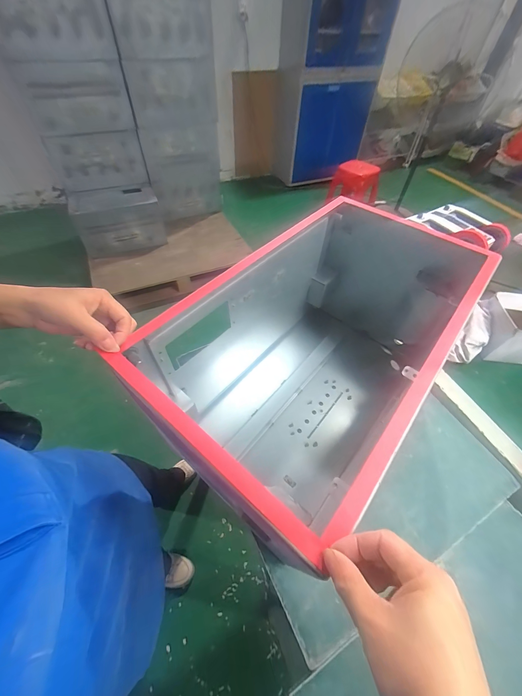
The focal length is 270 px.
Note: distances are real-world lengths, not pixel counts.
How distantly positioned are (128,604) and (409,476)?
1.661 ft

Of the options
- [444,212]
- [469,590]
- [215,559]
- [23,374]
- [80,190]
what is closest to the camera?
[469,590]

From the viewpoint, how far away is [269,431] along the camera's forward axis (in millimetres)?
574

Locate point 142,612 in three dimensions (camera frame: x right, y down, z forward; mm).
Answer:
(-174, 388, 401)

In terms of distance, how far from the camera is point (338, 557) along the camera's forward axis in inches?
7.55

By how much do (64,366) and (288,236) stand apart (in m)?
1.56

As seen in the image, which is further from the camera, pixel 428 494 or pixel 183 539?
pixel 183 539

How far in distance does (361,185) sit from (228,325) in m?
2.41

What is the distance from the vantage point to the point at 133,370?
29.4cm

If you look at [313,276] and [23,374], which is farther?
[23,374]

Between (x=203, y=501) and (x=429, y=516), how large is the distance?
2.933 ft

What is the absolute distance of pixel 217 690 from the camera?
0.85m

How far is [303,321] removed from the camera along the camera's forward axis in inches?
31.32

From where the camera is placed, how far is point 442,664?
0.412ft

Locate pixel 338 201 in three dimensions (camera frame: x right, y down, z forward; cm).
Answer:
(15.3, -29.1, 54.2)

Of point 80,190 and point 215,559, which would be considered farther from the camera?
point 80,190

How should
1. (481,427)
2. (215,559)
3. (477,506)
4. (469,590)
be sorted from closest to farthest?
(469,590) < (477,506) < (481,427) < (215,559)

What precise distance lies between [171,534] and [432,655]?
3.896ft

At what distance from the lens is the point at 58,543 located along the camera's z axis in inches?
8.52

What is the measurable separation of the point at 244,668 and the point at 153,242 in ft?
7.14

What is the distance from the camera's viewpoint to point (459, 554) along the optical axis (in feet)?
1.54

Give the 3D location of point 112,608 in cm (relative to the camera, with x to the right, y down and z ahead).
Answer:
(-17.2, 30.3, 31.7)

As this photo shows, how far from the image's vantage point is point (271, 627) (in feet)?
3.05
